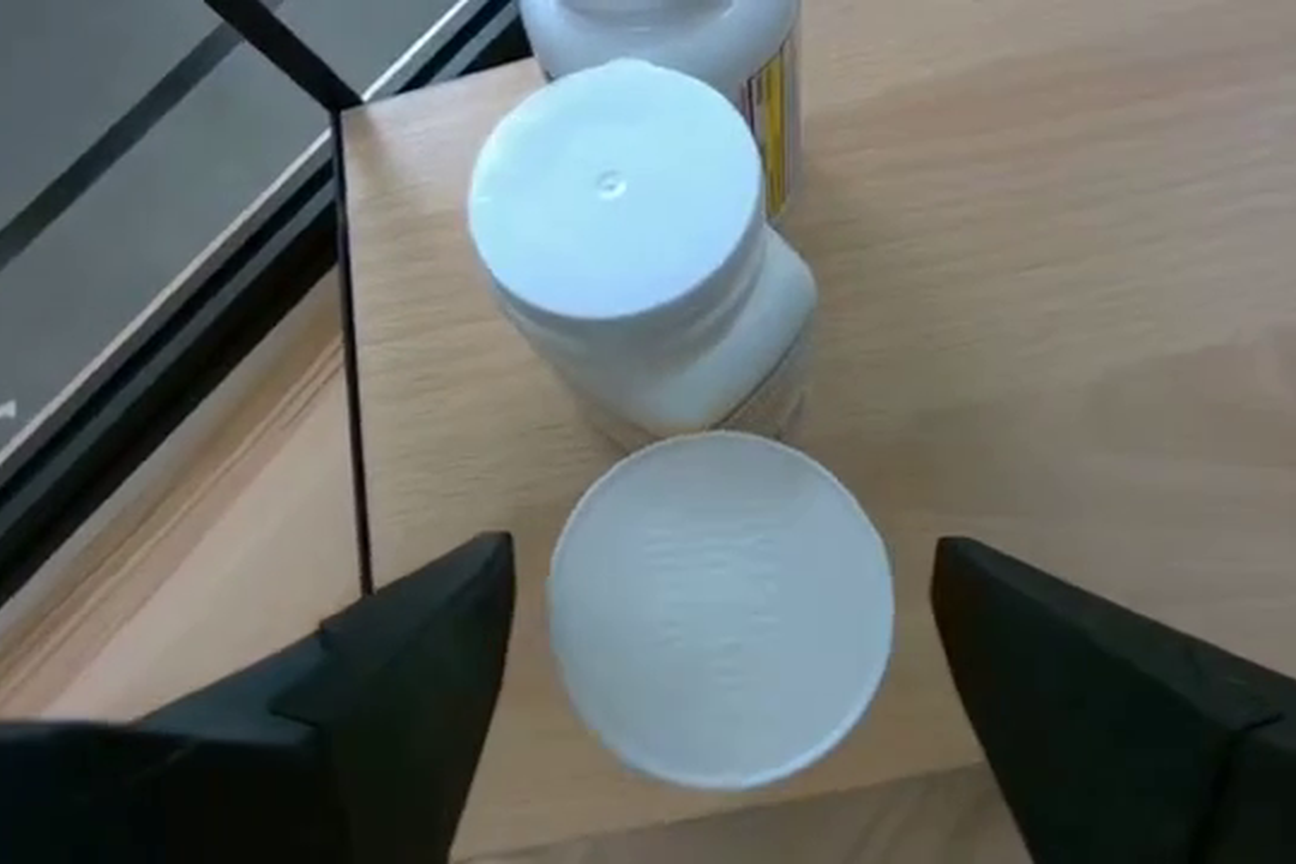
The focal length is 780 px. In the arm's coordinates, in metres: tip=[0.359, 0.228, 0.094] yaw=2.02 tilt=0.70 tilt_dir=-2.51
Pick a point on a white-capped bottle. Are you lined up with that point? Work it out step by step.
White-capped bottle: at (718, 603)
Where the gripper would land if it went straight down: (741, 574)
Gap right in the picture: about -0.002 m
Gap up in the picture: about -0.005 m
Picture right, in the arm's axes = (cos(yaw), sin(yaw)) = (cos(2.02), sin(2.02)) = (-0.434, 0.901)
Picture up, in the arm's axes = (-sin(yaw), cos(yaw)) = (-0.901, -0.434)
Move = gap right * picture right + gap up * picture up = -0.002 * (-0.434, 0.901) + (-0.005) * (-0.901, -0.434) = (0.005, 0.000) m
Goal = tip + move = (0.359, 0.228) + (0.005, 0.000) = (0.364, 0.228) m
Distance to move = sqrt(0.005^2 + 0.000^2) = 0.005 m
Lined up (within 0.02 m)? 0.005 < 0.02, so yes
